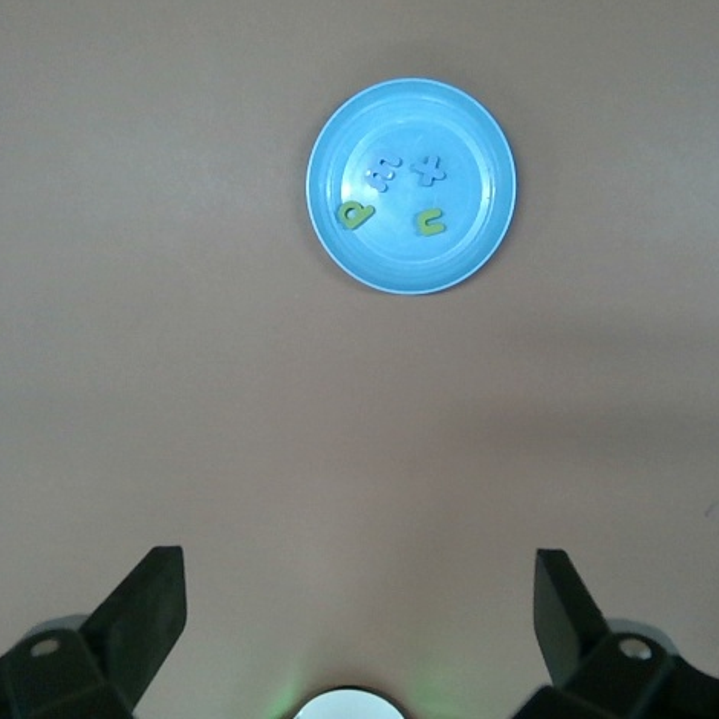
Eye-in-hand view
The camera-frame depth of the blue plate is 23.3 inches.
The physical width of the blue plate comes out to 7.9 inches.
